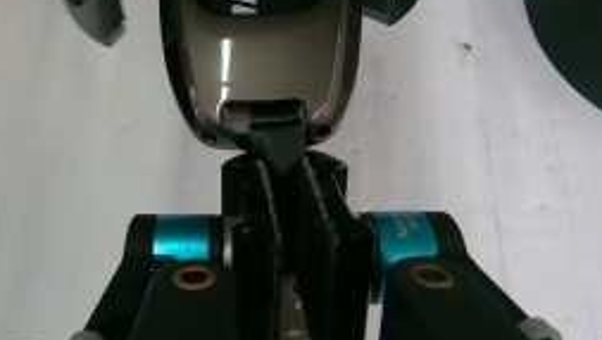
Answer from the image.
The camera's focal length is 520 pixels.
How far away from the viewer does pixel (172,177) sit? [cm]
23.1 cm

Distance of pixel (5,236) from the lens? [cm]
20.7 cm

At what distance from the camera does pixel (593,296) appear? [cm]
25.2 cm

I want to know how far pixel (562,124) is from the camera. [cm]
28.0 cm

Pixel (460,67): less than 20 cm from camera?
no

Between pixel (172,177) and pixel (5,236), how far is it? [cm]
7.7 cm

